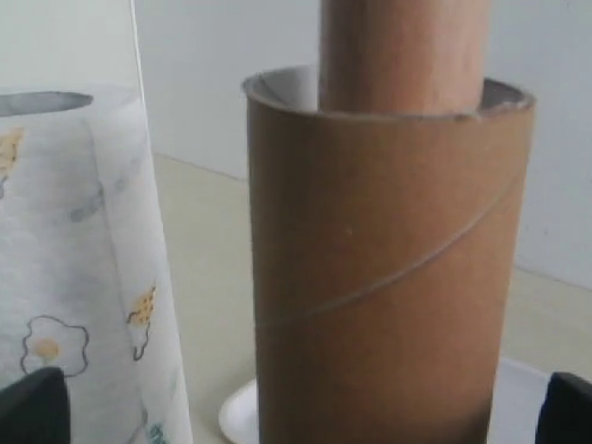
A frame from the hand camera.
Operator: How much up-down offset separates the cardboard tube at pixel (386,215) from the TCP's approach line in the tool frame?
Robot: Up 0.05 m
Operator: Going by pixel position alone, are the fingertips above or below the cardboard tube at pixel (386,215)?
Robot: Below
